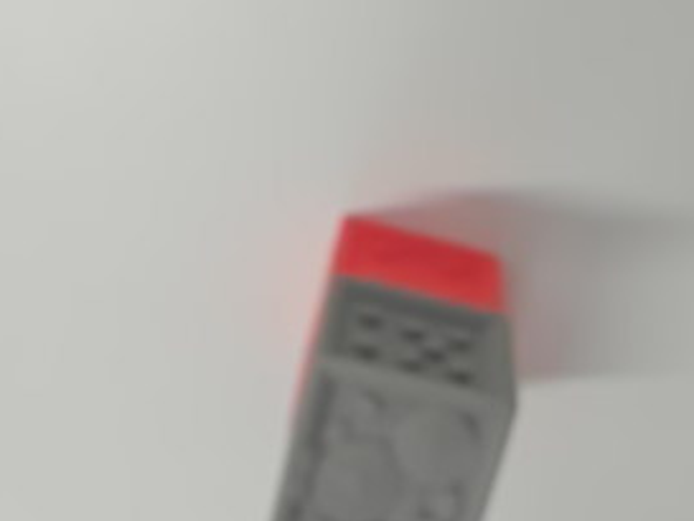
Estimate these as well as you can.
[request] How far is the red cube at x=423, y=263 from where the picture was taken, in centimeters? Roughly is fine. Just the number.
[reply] 41
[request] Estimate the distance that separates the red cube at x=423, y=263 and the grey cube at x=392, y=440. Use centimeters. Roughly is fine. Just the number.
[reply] 9
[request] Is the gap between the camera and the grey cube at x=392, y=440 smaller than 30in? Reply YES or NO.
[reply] YES.
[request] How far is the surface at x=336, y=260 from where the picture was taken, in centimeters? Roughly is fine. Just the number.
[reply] 39
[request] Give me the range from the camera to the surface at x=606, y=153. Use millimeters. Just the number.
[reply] 405
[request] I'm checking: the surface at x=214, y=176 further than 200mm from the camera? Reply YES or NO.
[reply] YES.
